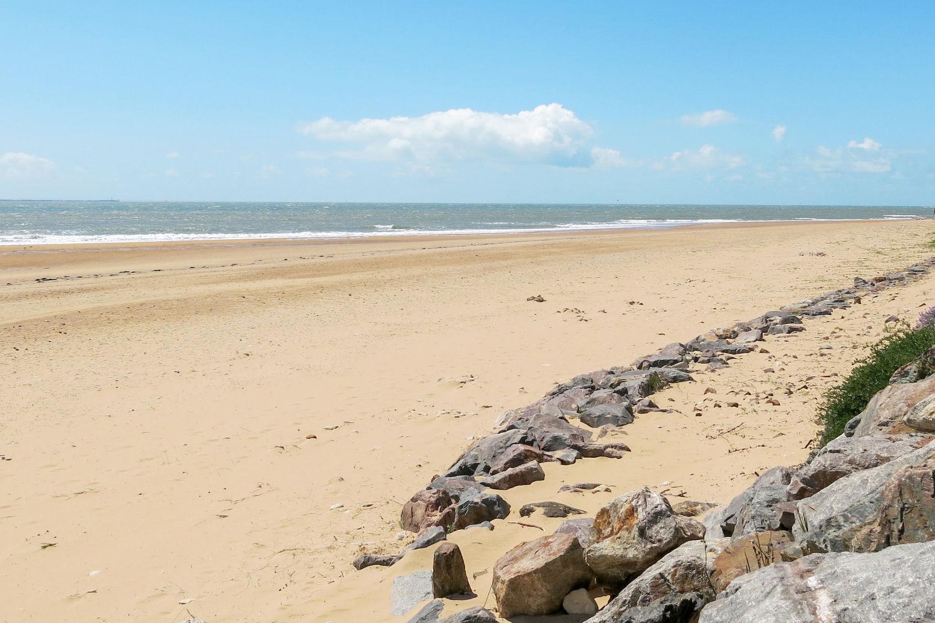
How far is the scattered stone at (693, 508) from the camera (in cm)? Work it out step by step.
Edges: (672, 508), (721, 504)
Real size ≈ 32.2 cm
Size in pixels = sqrt((721 - 672)^2 + (508 - 504)^2) = 49 px
Focal length ≈ 740 px
Distance = focal length * real size / size in pixels = 740 * 32.2 / 49 = 486.3 cm
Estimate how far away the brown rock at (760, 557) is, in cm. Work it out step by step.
Edges: (710, 581), (795, 543)
Real size ≈ 38.8 cm
Size in pixels = sqrt((795 - 710)^2 + (581 - 543)^2) = 93 px
Distance = focal length * real size / size in pixels = 740 * 38.8 / 93 = 308.7 cm
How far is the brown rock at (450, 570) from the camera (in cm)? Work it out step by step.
Edges: (449, 542), (449, 597)
Real size ≈ 32.9 cm
Size in pixels = 597 - 542 = 55 px
Distance = focal length * real size / size in pixels = 740 * 32.9 / 55 = 442.7 cm
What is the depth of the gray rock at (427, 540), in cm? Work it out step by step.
Edges: (402, 550), (447, 531)
Real size ≈ 34.2 cm
Size in pixels = sqrt((447 - 402)^2 + (550 - 531)^2) = 49 px
Distance = focal length * real size / size in pixels = 740 * 34.2 / 49 = 516.5 cm
